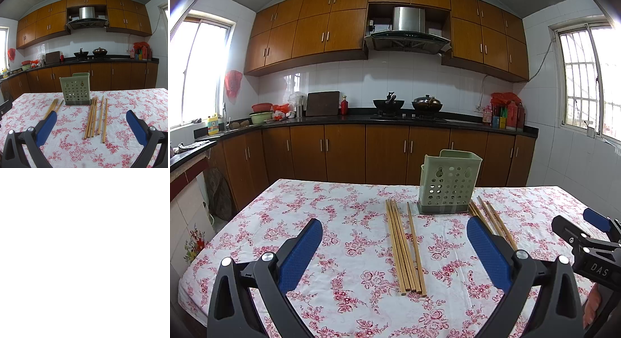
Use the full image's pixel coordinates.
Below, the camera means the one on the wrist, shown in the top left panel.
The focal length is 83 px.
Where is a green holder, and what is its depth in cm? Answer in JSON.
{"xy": [75, 89], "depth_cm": 36.9}
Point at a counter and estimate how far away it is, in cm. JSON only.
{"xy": [153, 108], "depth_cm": 31.5}
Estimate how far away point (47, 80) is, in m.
1.55
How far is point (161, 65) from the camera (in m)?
1.32
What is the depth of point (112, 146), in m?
0.19
